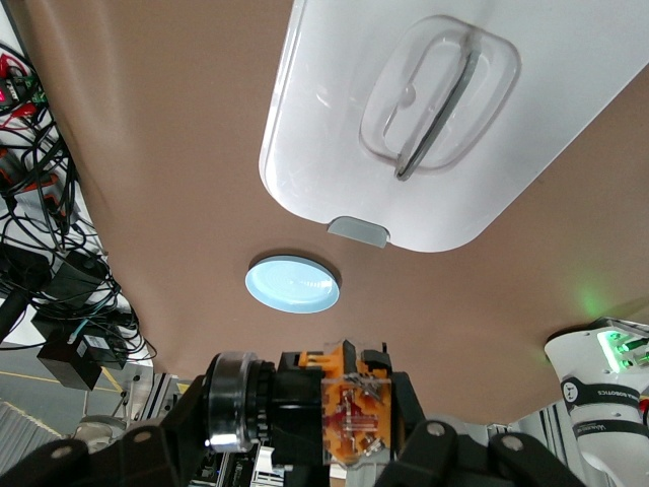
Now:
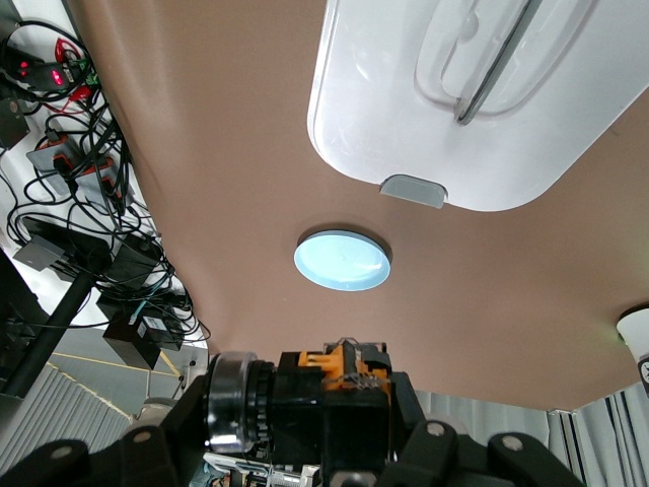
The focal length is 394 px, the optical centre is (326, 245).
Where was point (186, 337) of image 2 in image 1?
[130, 356]
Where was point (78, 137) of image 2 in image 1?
[20, 152]
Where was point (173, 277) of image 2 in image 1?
[119, 295]
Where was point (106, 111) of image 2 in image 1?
[53, 129]
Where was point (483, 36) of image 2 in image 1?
[420, 104]
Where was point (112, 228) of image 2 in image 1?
[53, 246]
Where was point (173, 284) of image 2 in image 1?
[119, 302]
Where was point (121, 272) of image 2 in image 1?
[61, 289]
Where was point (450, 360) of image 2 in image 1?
hidden
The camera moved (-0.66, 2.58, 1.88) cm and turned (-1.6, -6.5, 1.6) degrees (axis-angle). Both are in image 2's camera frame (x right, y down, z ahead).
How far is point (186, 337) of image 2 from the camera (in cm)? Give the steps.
In image 1: (130, 356)
Lens distortion: small
Corrected for the turn = (130, 356) rotated by (1.6, 6.5, -1.6) degrees = (187, 344)
Disparity in y = 344 − 337 = 7 px, too small to triangulate
Depth ≈ 119.3 cm
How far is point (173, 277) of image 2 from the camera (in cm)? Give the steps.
In image 1: (119, 295)
Lens distortion: small
Corrected for the turn = (119, 295) rotated by (1.6, 6.5, -1.6) degrees = (175, 286)
Disparity in y = 286 − 277 = 9 px, too small to triangulate
Depth ≈ 94.7 cm
